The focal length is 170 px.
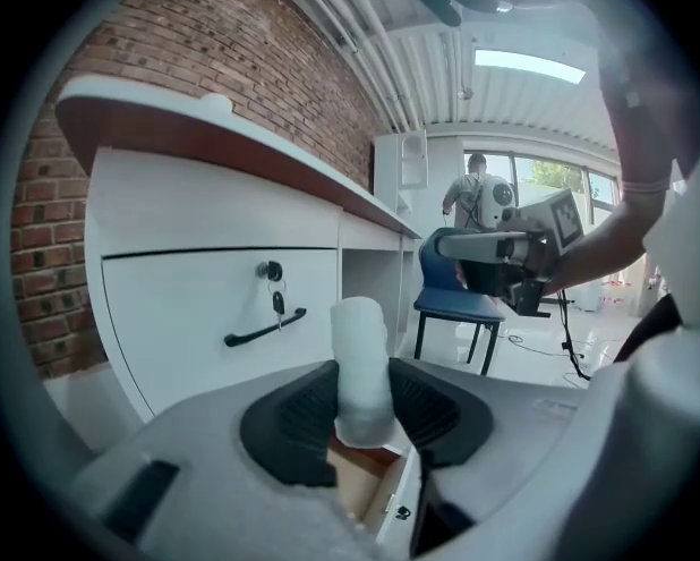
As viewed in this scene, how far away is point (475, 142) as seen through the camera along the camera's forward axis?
1959 mm

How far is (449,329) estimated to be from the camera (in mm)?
1324

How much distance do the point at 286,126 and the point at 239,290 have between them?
1008 millimetres

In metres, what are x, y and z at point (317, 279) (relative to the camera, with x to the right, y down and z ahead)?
(-0.050, -0.002, 0.263)

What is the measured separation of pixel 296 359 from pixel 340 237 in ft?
0.719

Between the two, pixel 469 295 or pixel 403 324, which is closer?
pixel 469 295

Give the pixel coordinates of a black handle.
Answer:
(264, 328)

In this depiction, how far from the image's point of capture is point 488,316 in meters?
0.537

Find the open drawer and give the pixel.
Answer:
[356, 494]

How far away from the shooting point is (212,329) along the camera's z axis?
131 millimetres

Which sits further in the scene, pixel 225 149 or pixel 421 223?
pixel 421 223

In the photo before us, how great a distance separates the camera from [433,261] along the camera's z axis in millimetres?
951

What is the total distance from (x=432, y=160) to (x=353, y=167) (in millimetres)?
1952

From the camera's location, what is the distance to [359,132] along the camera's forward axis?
1.336 meters

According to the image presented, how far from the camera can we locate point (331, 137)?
3.340ft

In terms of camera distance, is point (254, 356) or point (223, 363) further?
point (254, 356)

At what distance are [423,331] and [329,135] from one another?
1.369m

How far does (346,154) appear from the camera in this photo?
1204mm

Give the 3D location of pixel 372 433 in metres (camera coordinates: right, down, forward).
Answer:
(0.014, 0.103, 0.092)
